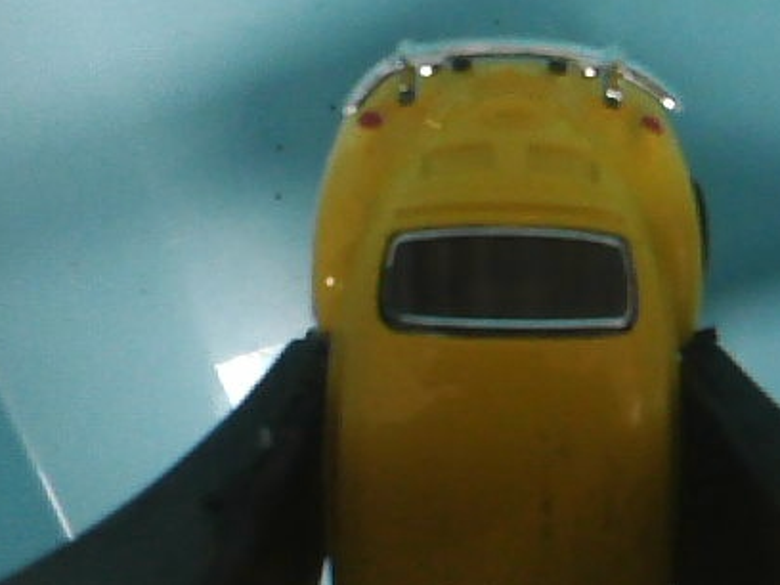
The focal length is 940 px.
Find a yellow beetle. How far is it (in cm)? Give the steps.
Pixel: (509, 268)
Opposite edges: (329, 366), (677, 366)
Span in pixels = 677 − 329 = 348 px
Real span ≈ 3.7 cm
Distance from the camera = focal length × real span / span in pixels = 940 × 3.7 / 348 = 10.0 cm
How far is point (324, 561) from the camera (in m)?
0.094
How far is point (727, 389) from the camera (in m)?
0.104
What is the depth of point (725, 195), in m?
0.155
